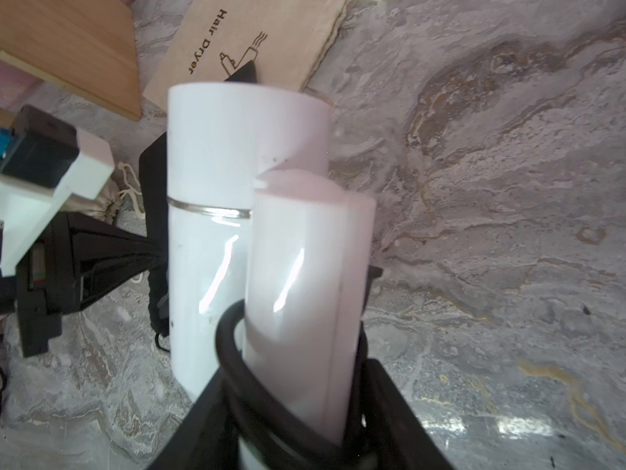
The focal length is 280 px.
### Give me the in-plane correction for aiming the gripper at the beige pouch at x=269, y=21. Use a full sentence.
Aiming the tool tip at the beige pouch at x=269, y=21 without moving forward requires 1.4 in left and 5.3 in up.

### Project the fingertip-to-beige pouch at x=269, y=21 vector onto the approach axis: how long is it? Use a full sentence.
Along the gripper's pointing direction, the beige pouch at x=269, y=21 lies ahead of the fingertips by 13.3 in.

